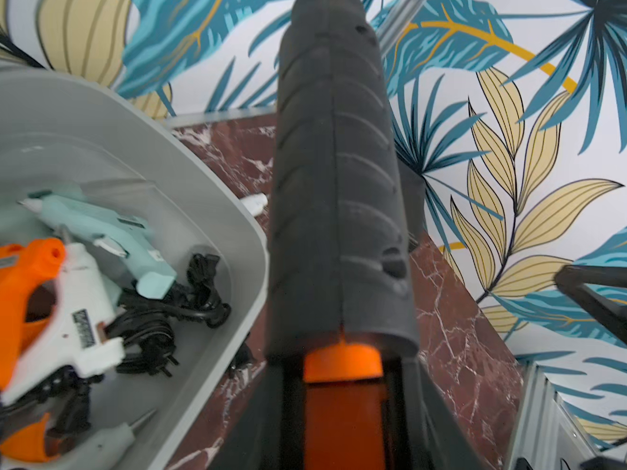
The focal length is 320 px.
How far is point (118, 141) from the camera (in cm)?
37.8
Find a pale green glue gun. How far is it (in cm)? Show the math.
Pixel: (119, 233)
Edges: (59, 195), (174, 281)
Apparent span = sqrt((174 - 59)^2 + (281 - 195)^2) = 144 px
Actual span ≈ 13.2 cm
Depth = focal length * actual span / apparent span = 320 * 13.2 / 144 = 29.3 cm
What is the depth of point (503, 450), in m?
0.535
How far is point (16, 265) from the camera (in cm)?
24.1
